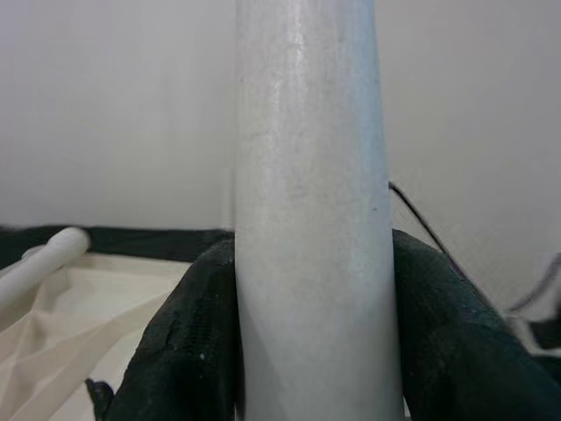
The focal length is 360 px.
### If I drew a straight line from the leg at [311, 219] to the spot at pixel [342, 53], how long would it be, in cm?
3.5 centimeters

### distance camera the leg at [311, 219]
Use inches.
2.8 inches

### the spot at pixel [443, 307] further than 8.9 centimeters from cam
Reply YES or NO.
NO

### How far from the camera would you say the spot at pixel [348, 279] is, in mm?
69 millimeters

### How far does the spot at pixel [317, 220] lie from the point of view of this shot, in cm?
7.0 centimeters

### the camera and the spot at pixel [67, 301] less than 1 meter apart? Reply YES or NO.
YES

